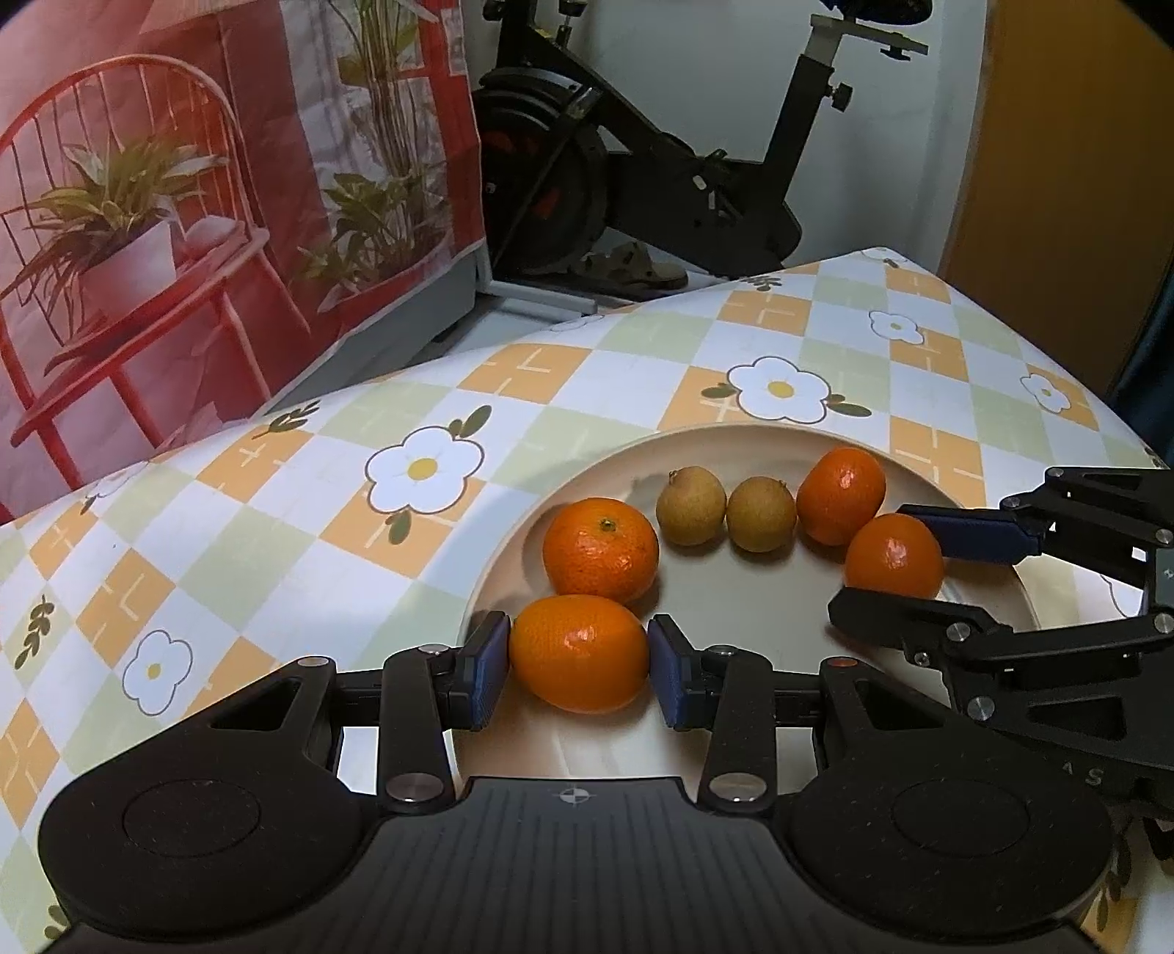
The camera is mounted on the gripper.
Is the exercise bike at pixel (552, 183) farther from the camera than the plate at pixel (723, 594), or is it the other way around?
exercise bike
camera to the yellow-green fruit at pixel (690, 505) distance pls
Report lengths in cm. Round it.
19
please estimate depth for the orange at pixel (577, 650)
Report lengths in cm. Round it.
14
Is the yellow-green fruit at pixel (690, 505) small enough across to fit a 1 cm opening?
No
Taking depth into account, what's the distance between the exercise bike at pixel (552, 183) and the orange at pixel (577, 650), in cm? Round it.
111
